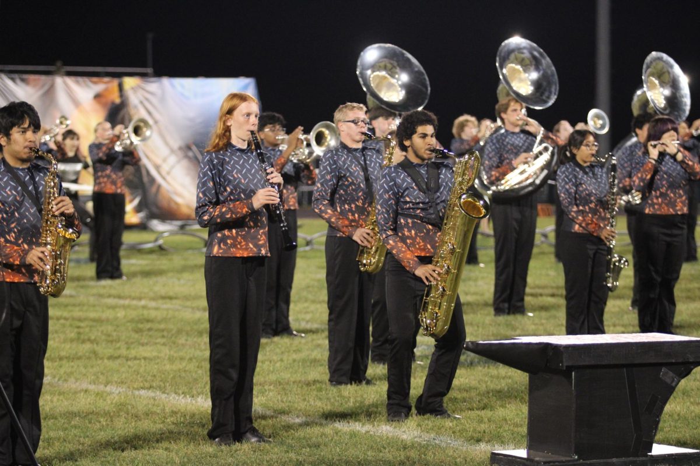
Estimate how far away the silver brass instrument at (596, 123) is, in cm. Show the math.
Opposite edges: (598, 108), (598, 134)
Actual span ~ 28.1 cm
Apparent span = 134 - 108 = 26 px
Focal length ~ 2120 px
Distance from the camera = focal length * actual span / apparent span = 2120 * 28.1 / 26 = 2291.2 cm
